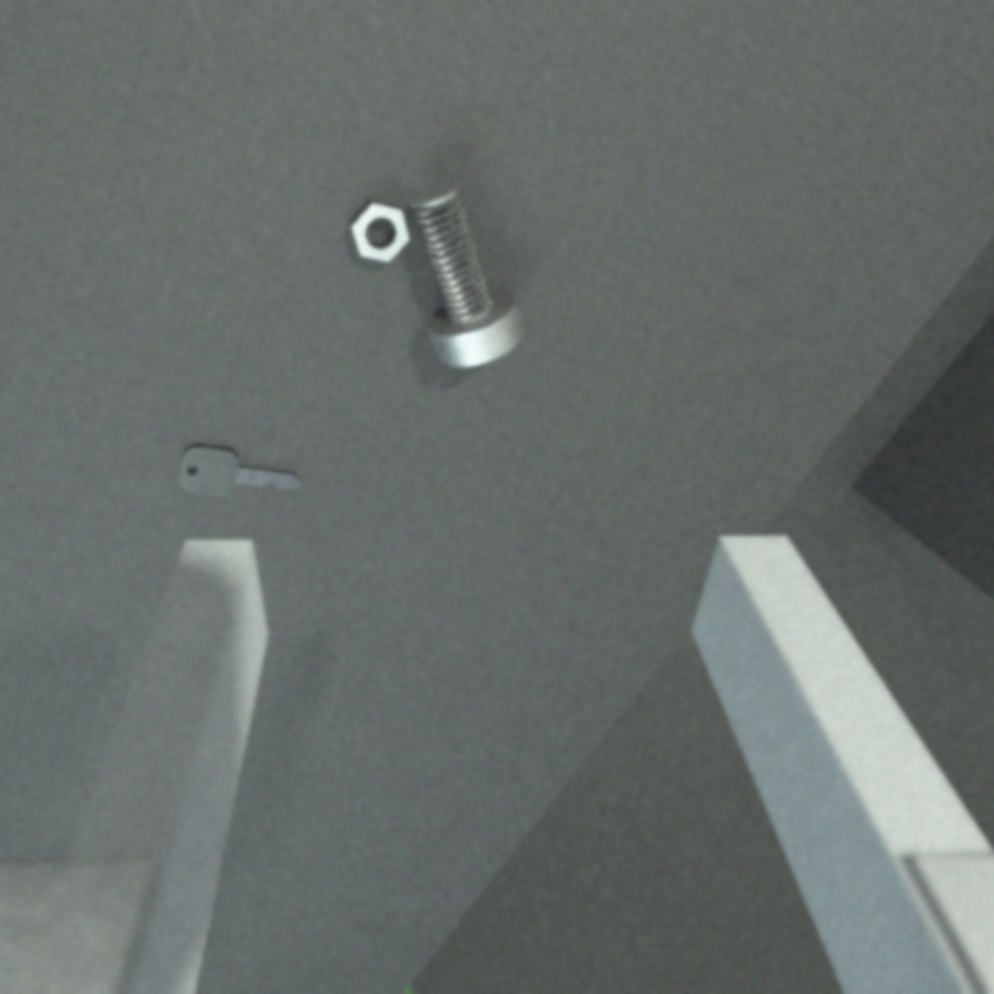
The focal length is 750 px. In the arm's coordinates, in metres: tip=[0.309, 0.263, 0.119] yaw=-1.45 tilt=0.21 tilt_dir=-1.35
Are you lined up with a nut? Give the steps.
Nut: at (392, 241)
Where the gripper would land: (330, 243)
Error right in the image ≈ 0.019 m
Error up in the image ≈ 0.001 m
Image right, in the arm's axes = (cos(yaw), sin(yaw)) = (cos(-1.45), sin(-1.45)) = (0.121, -0.993)
Image up, in the arm's axes = (-sin(yaw), cos(yaw)) = (0.993, 0.121)
Move = error right × image right + error up × image up = 0.019 × (0.121, -0.993) + 0.001 × (0.993, 0.121) = (0.003, -0.019) m
New position = tip + move = (0.309, 0.263) + (0.003, -0.019) = (0.312, 0.244) m
Length of the move = √(0.003² + (-0.019)²) = 0.019 m
Lined up (within 0.02 m)? 0.019 < 0.02, so yes
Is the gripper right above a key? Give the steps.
Key: at (226, 473)
Where the gripper would land: (330, 243)
Error right in the image ≈ -0.045 m
Error up in the image ≈ -0.080 m
Image right, in the arm's axes = (cos(yaw), sin(yaw)) = (cos(-1.45), sin(-1.45)) = (0.121, -0.993)
Image up, in the arm's axes = (-sin(yaw), cos(yaw)) = (0.993, 0.121)
Move = error right × image right + error up × image up = -0.045 × (0.121, -0.993) + (-0.080) × (0.993, 0.121) = (-0.085, 0.035) m
New position = tip + move = (0.309, 0.263) + (-0.085, 0.035) = (0.224, 0.298) m
Length of the move = √((-0.085)² + 0.035²) = 0.092 m
Lined up (within 0.02 m)? 0.092 ≥ 0.02, so no
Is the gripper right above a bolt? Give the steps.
Bolt: at (462, 284)
Where the gripper would land: (330, 243)
Error right in the image ≈ 0.039 m
Error up in the image ≈ -0.010 m
Image right, in the arm's axes = (cos(yaw), sin(yaw)) = (cos(-1.45), sin(-1.45)) = (0.121, -0.993)
Image up, in the arm's axes = (-sin(yaw), cos(yaw)) = (0.993, 0.121)
Move = error right × image right + error up × image up = 0.039 × (0.121, -0.993) + (-0.010) × (0.993, 0.121) = (-0.005, -0.040) m
New position = tip + move = (0.309, 0.263) + (-0.005, -0.040) = (0.304, 0.223) m
Length of the move = √((-0.005)² + (-0.040)²) = 0.040 m
Lined up (within 0.02 m)? 0.040 ≥ 0.02, so no
